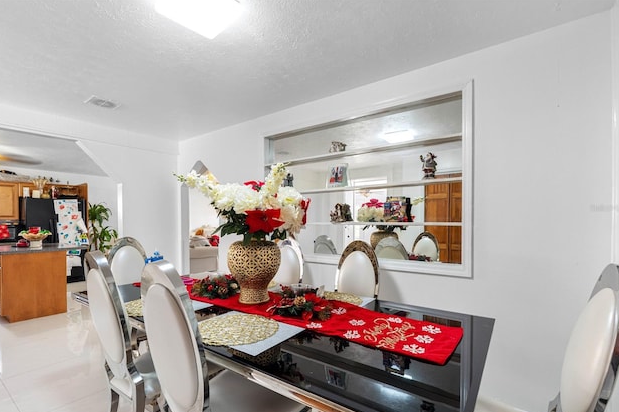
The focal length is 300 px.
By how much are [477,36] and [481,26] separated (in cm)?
11

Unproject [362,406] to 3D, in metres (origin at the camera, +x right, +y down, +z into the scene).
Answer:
(0.13, 0.50, 0.74)

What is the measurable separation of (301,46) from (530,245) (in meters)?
1.97

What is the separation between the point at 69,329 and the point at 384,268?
359cm

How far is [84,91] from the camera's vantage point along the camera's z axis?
276 cm

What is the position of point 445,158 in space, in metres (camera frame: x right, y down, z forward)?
(1.09, -0.38, 2.43)

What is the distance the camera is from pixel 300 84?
8.73 feet

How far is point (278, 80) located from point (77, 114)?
2.48 meters

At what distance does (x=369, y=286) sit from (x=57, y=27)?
8.25 feet

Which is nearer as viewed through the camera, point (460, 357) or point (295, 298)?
point (460, 357)

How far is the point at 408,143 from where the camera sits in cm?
258

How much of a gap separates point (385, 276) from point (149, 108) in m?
2.94

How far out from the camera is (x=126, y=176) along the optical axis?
4.05 metres

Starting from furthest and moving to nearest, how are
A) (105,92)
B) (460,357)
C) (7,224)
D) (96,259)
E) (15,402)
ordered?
(7,224) > (105,92) > (15,402) > (96,259) > (460,357)

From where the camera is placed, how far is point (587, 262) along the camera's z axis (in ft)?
5.72

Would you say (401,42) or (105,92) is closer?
(401,42)

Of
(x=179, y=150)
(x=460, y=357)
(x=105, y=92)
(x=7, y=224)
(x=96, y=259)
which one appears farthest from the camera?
(x=7, y=224)

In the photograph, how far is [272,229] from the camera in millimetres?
1485

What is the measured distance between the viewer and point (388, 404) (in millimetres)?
752

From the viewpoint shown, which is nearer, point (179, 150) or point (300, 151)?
point (300, 151)

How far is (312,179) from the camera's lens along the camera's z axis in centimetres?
340

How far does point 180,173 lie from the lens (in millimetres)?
4550

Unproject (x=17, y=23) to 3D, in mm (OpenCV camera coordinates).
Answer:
(-1735, -1085, 1770)
